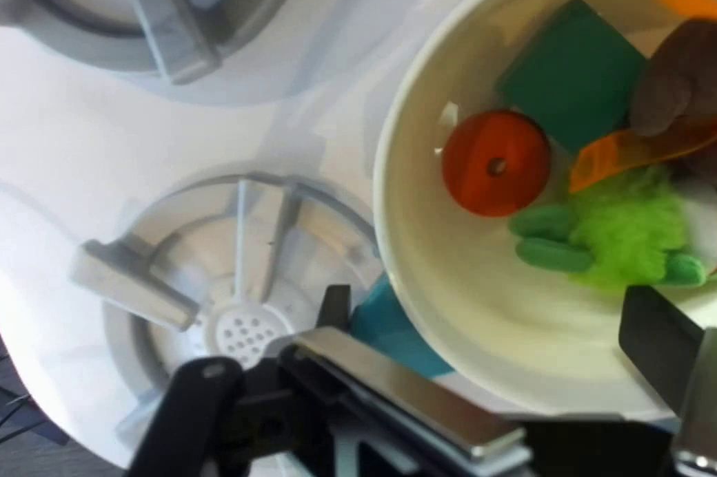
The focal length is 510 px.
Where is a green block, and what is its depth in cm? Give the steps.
Location: (574, 74)
Endpoints: (530, 41), (624, 117)
Size in pixels = √((624 − 530)² + (117 − 41)²) = 121 px
Actual size ≈ 3.6 cm
Distance from the camera = focal length × actual size ÷ size in pixels = 510 × 3.6 ÷ 121 = 15.2 cm
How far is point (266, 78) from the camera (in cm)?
18.1
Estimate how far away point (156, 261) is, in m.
0.20
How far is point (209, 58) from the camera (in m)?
0.17
